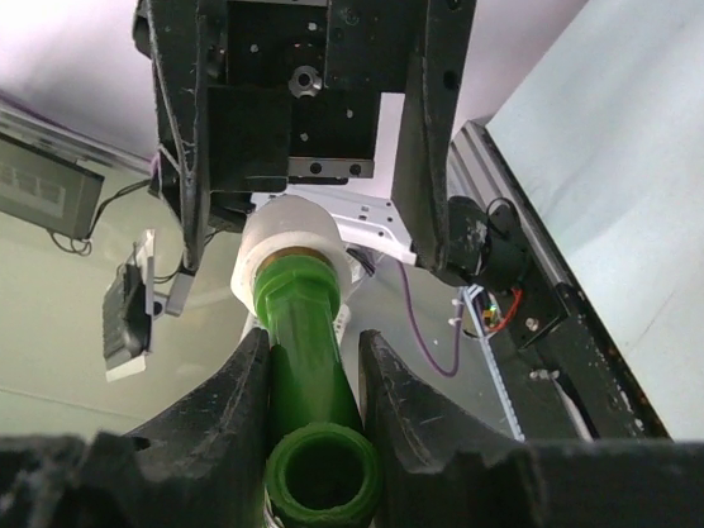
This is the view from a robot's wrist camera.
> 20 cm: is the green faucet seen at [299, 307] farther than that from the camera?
No.
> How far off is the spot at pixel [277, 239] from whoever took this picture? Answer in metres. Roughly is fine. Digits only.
0.17
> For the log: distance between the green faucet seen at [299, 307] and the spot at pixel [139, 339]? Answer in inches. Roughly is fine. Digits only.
25
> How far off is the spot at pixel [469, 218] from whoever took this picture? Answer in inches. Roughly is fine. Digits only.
23
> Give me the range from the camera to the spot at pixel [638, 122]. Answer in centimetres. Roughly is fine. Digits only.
59
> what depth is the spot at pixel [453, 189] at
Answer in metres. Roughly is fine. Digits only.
0.85
